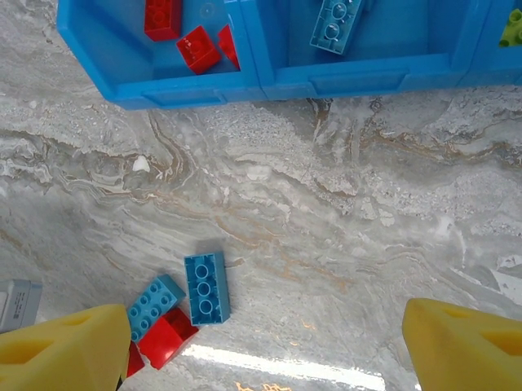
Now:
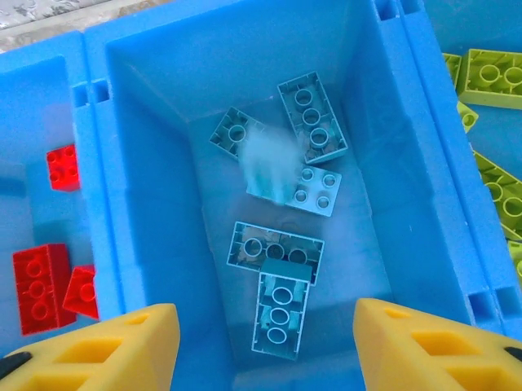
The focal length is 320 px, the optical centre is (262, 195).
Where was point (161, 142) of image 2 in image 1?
out of view
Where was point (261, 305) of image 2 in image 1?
[322, 13]
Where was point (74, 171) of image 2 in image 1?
out of view
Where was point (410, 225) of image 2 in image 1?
out of view
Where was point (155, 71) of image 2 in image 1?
out of view
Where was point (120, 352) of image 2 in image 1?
on the gripper
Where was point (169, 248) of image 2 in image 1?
out of view
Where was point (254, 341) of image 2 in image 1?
[310, 45]
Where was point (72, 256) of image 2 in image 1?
out of view
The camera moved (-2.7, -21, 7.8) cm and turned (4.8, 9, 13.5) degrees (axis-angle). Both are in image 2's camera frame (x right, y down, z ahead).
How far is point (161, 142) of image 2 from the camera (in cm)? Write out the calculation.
Same point in image 1: out of view, so can't triangulate
Depth ≈ 20.3 cm
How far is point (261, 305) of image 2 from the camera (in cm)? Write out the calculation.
Same point in image 1: (322, 13)
Lens distortion: small
With the camera's turn undone = (322, 13) rotated by (-4.8, -9, -13.5) degrees = (231, 45)
Shift in y = 45 − 305 = -260 px
Pixels from centre = 45 − 195 = -150 px
Depth = (focal length × move down − pixels from centre × move ahead) ÷ shift = (320 × (-21) − (-150) × 7.8) ÷ (-260) = (-6720 − (-1170)) ÷ (-260) = -5550 ÷ (-260) = 21.3 cm
